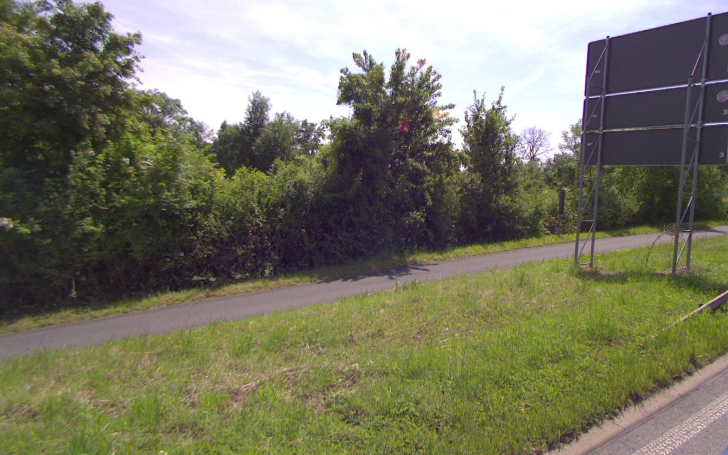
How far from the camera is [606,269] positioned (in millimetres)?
9823

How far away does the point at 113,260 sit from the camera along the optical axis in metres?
11.0

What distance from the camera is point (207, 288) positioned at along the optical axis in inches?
434

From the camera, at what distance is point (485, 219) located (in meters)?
18.3

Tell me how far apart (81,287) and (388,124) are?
911 centimetres

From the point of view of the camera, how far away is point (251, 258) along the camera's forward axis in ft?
39.6

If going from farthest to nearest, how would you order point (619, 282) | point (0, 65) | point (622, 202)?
point (622, 202), point (0, 65), point (619, 282)

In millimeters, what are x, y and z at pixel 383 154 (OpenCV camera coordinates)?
(604, -2200, 14340)

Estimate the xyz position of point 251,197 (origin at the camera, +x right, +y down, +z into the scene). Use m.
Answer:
(-2.98, -0.79, 12.42)

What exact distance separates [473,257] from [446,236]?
1730 mm

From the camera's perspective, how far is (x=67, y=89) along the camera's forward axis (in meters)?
11.2

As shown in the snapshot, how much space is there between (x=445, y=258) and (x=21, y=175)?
11.1 meters

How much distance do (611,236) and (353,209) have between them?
1130 centimetres

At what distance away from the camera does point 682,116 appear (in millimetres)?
9049

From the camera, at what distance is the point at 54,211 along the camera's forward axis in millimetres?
9939

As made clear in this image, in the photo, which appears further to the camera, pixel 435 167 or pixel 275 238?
pixel 435 167

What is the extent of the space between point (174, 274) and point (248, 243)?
189 cm

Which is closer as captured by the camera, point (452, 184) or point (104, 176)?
point (104, 176)

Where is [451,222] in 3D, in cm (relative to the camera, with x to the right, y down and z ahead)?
(306, -19, 1595)

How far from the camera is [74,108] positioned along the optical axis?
416 inches

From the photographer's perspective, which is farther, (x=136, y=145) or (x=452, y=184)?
(x=452, y=184)

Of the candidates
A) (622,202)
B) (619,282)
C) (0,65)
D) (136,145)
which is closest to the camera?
(619,282)

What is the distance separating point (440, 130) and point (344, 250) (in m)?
5.80
